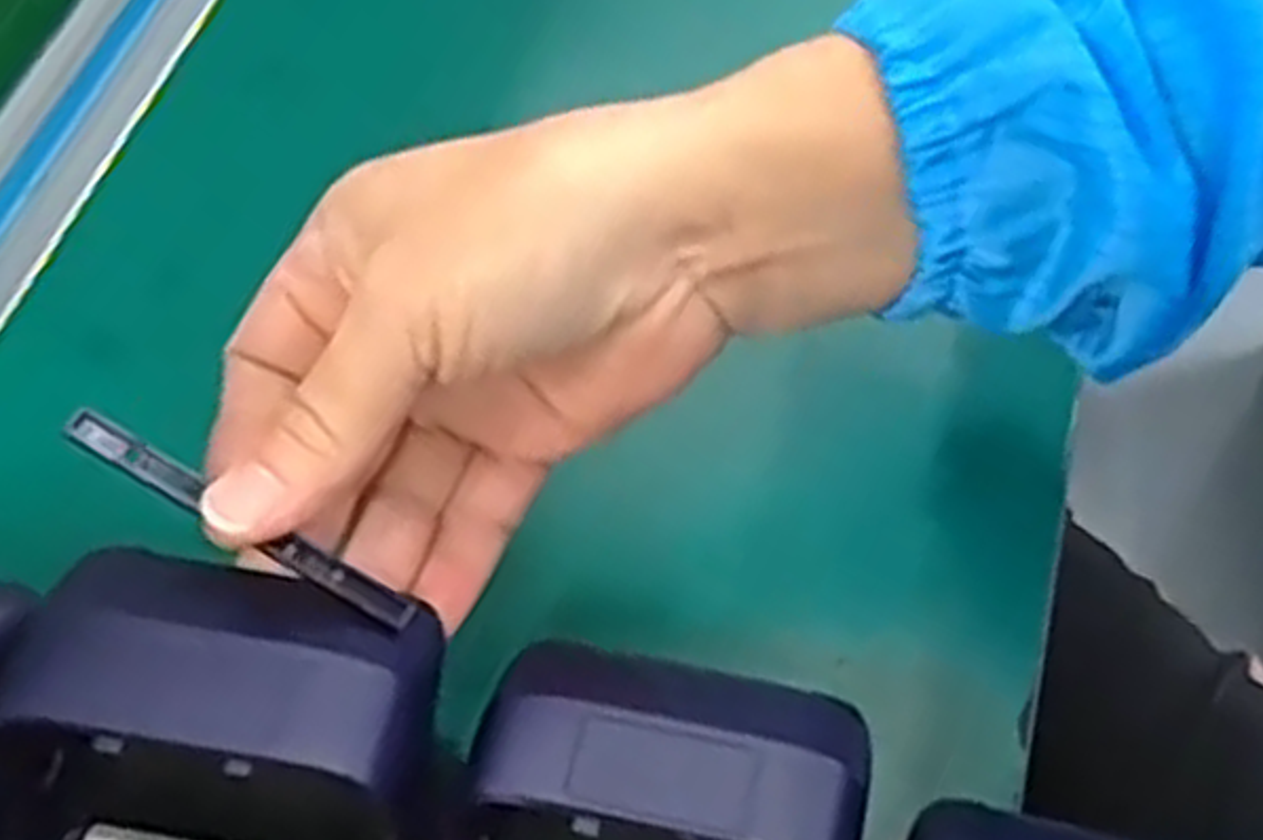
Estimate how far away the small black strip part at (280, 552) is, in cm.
27.8
